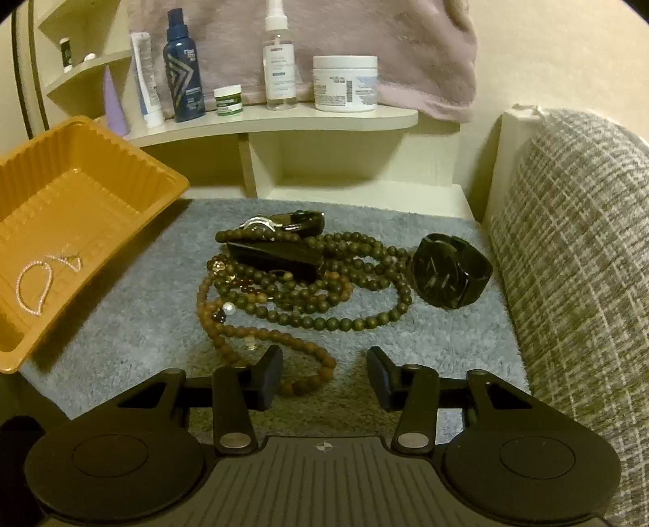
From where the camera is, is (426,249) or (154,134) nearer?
(426,249)

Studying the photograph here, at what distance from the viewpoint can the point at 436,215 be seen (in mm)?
290

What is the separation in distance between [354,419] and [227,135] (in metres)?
0.370

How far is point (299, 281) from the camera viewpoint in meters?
0.219

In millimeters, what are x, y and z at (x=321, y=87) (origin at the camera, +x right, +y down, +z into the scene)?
(0, -184, 251)

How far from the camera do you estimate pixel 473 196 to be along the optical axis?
1.259 ft

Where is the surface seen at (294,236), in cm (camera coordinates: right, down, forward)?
(-2.2, -3.4, 24.0)

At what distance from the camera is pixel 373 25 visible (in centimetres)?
23.5

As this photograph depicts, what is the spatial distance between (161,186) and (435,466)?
35.3 centimetres

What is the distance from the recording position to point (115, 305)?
0.706 ft

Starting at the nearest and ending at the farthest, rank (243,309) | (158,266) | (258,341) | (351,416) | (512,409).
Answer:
1. (512,409)
2. (351,416)
3. (258,341)
4. (243,309)
5. (158,266)

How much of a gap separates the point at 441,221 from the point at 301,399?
21.7 centimetres

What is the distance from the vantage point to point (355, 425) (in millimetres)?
145

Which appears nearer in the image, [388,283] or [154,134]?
[388,283]

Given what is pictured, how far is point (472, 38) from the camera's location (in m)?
0.217

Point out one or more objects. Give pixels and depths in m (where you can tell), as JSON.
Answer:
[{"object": "white shelf", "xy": [284, 118], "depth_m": 0.257}, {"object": "grey mat", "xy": [142, 296], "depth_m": 0.222}, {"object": "woven grey cushion", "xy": [576, 264], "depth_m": 0.135}, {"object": "brown bead strand", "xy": [242, 332]}, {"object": "thin pink chain", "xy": [35, 284]}, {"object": "black watch", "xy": [450, 272], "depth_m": 0.188}]

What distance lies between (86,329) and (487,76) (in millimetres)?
504

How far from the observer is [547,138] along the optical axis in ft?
0.573
